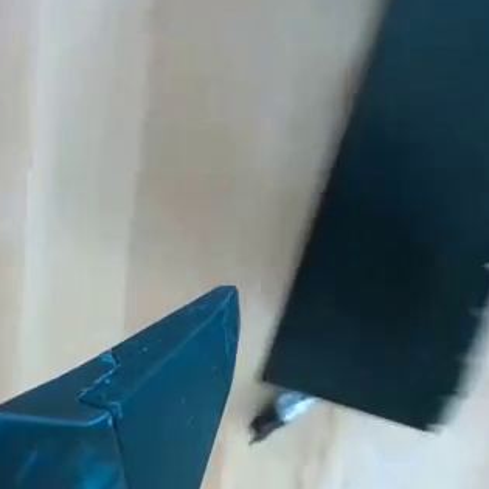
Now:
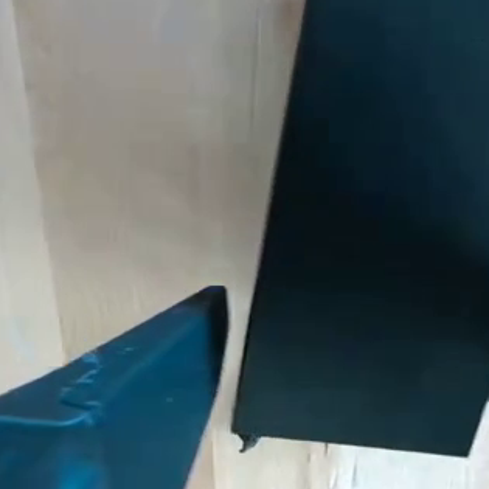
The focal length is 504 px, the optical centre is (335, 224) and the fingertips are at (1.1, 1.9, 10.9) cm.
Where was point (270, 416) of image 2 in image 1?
[299, 375]
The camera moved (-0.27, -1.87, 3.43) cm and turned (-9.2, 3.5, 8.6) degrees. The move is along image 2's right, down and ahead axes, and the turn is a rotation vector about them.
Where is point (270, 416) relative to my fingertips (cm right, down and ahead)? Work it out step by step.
Same point in image 1: (299, 375)
Lens distortion: small
With the camera's turn undone = (299, 375) rotated by (9.2, -3.5, -8.6) degrees = (286, 297)
Parallax in y = 297 - 416 = -119 px
Pixels from centre = 297 - 224 = 73 px
Depth = (focal length × move down - pixels from centre × move ahead) / parallax = (504 × (-1.87) - 73 × 3.43) / (-119) = (-942.48 - 250.39) / (-119) = -1192.87 / (-119) = 10.0 cm
Right of the camera = (x - centre x) × depth / focal length = (270 - 335) × 10.0 / 504 = -1.3 cm
Down from the camera = (y - centre y) × depth / focal length = (416 - 224) × 10.0 / 504 = 3.8 cm
From the fingertips = (right, down, depth) - fingertips = (-1.3, 3.8, 10.0) - (1.1, 1.9, 10.9) = (-2.4, 1.9, -0.9) cm
Between the fingers? maybe
